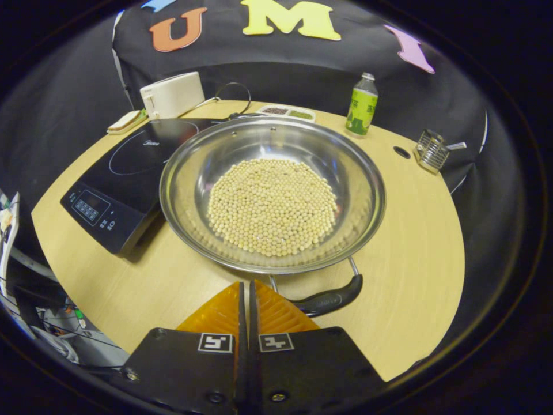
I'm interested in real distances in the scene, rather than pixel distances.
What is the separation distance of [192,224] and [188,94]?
552 millimetres

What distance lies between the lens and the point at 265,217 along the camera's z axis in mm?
234

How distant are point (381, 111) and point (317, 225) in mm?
650

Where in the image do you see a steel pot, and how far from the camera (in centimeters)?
(271, 196), 25.5 centimeters

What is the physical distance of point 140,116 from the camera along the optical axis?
1.468 ft

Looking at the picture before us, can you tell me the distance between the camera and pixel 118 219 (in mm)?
169

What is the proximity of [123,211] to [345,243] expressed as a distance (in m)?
0.27

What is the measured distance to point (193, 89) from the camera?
1.518 ft

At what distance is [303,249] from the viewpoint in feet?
0.69

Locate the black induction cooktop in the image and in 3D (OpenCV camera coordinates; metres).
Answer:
(127, 173), at (-0.242, -0.068, 0.224)

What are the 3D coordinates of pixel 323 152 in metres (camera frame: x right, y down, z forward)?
(0.079, -0.100, 0.281)

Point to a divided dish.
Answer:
(289, 112)

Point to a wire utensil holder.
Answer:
[430,151]

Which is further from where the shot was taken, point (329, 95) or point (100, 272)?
point (329, 95)

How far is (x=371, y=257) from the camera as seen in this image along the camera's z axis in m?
0.22

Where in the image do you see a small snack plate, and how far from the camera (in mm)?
[125, 121], 402 mm

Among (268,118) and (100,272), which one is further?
(268,118)

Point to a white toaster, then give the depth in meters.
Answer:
[170,95], 0.379 meters

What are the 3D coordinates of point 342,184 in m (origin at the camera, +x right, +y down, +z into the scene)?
(0.098, -0.038, 0.257)

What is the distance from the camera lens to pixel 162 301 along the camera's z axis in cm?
16.1

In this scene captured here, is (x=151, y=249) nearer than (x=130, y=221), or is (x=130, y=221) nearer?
(x=130, y=221)

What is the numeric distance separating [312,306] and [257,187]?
7.48 inches

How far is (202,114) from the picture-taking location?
481 millimetres
